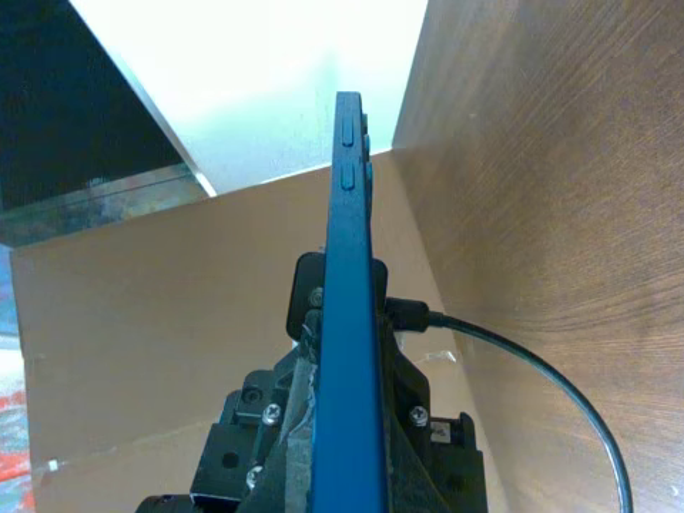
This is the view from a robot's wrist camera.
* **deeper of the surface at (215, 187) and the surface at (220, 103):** The surface at (215, 187).
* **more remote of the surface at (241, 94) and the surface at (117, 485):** The surface at (117, 485).
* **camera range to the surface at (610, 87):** 11.9in.
